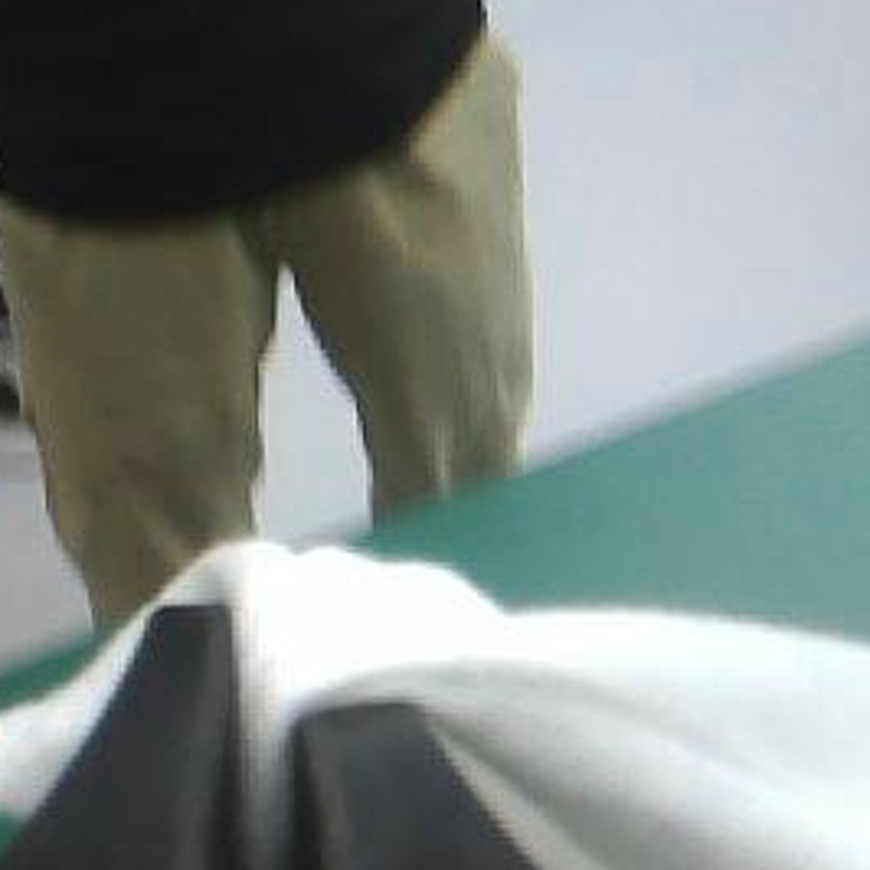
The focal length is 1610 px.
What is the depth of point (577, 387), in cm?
193.2
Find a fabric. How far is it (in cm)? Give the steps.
Position in the image: (142, 322)
Edge pixels: (32, 415), (523, 265)
Size in the image = sqrt((523 - 32)**2 + (415 - 265)**2) = 513 px
Real size ~ 35.1 cm
Depth = focal length * real size / size in the image = 1610 * 35.1 / 513 = 110.2 cm
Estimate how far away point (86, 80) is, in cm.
90.5
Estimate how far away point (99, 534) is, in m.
1.149
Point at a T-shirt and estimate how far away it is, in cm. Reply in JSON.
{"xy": [214, 4], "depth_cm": 87.7}
